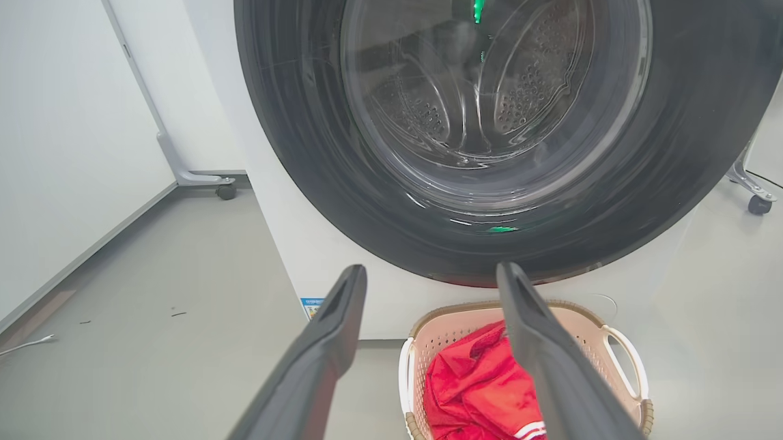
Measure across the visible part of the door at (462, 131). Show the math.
Physical span: about 45.0 cm
Endpoints: (264, 131), (754, 131)
Span in the image = 754 - 264 = 490 px
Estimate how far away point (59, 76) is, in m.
0.642
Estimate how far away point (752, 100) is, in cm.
25.2
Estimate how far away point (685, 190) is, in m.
0.305
